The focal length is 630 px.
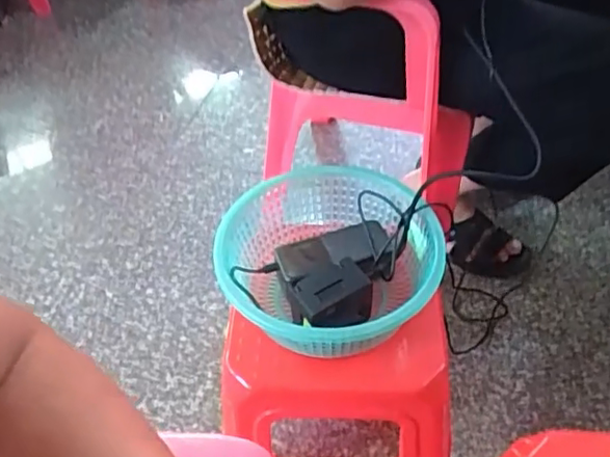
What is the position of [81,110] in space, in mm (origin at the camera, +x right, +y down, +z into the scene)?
(-530, -279, 1538)

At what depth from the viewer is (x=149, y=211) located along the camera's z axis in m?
1.260

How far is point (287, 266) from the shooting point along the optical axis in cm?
70.2

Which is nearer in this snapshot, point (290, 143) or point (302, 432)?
point (302, 432)

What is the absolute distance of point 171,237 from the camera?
3.988ft

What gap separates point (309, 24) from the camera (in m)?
0.837

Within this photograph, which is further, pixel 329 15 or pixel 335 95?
pixel 335 95

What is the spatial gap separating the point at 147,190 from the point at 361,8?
0.683 m

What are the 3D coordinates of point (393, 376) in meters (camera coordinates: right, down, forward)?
(0.094, 0.158, 0.665)

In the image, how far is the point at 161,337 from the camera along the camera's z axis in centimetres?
105.9

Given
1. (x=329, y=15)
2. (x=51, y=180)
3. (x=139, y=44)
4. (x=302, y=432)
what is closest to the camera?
(x=329, y=15)

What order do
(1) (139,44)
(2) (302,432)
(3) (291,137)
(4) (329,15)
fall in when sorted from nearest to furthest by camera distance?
(4) (329,15) → (2) (302,432) → (3) (291,137) → (1) (139,44)

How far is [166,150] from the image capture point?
1.405 m

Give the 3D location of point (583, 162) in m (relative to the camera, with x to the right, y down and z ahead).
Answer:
(0.414, -0.098, 0.928)

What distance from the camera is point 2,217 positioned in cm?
129.3

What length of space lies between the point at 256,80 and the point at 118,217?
1.816 feet

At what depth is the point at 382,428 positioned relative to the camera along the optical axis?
2.983ft

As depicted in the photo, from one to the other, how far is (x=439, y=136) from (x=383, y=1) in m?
0.250

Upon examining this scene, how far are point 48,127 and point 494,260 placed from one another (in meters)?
1.068

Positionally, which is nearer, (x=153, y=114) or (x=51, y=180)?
(x=51, y=180)

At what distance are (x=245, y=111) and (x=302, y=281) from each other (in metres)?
0.879

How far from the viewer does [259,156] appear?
135.6 cm

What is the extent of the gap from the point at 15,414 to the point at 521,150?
800 millimetres
